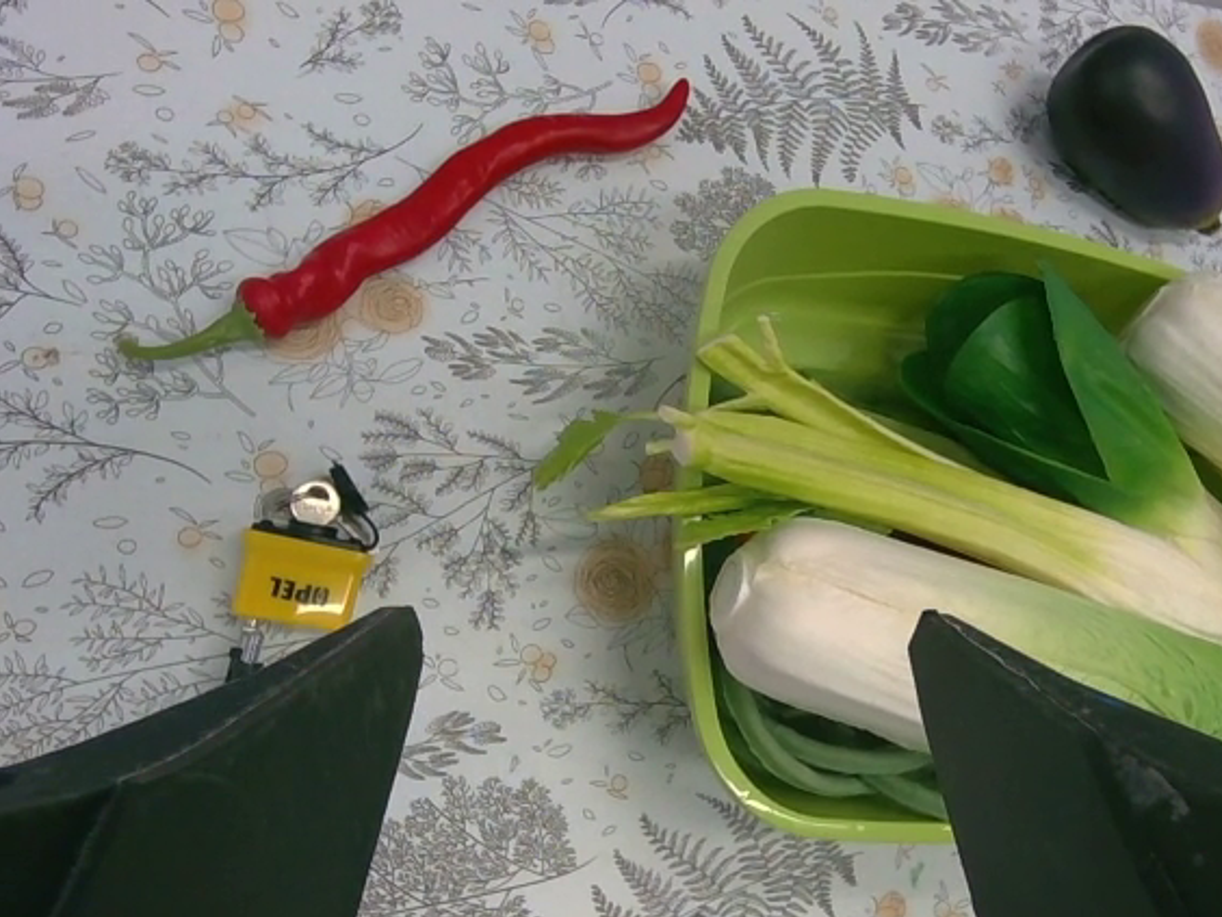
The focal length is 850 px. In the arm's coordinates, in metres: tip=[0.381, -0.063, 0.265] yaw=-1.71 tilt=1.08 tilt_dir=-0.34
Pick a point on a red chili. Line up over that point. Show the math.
Red chili: pixel (274, 304)
Where the gripper would land: (471, 654)
Error right in the image ≈ -0.089 m
Error up in the image ≈ 0.137 m
Image right, in the arm's axes = (cos(yaw), sin(yaw)) = (cos(-1.71), sin(-1.71)) = (-0.139, -0.990)
Image up, in the arm's axes = (-sin(yaw), cos(yaw)) = (0.990, -0.139)
Move = error right · image right + error up · image up = -0.089 · (-0.139, -0.990) + 0.137 · (0.990, -0.139) = (0.148, 0.069) m
Target = tip + move = (0.381, -0.063) + (0.148, 0.069) = (0.529, 0.006) m
Length of the move = √(0.148² + 0.069²) = 0.163 m
Lined up before the move (within 0.02 m)? 0.163 ≥ 0.02, so no
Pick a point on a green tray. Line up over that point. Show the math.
Green tray: pixel (848, 269)
Where the gripper would land: (471, 654)
Error right in the image ≈ 0.169 m
Error up in the image ≈ 0.191 m
Image right, in the arm's axes = (cos(yaw), sin(yaw)) = (cos(-1.71), sin(-1.71)) = (-0.139, -0.990)
Image up, in the arm's axes = (-sin(yaw), cos(yaw)) = (0.990, -0.139)
Move = error right · image right + error up · image up = 0.169 · (-0.139, -0.990) + 0.191 · (0.990, -0.139) = (0.166, -0.194) m
Target = tip + move = (0.381, -0.063) + (0.166, -0.194) = (0.547, -0.257) m
Length of the move = √(0.166² + (-0.194)²) = 0.255 m
Lined up before the move (within 0.02 m)? 0.255 ≥ 0.02, so no
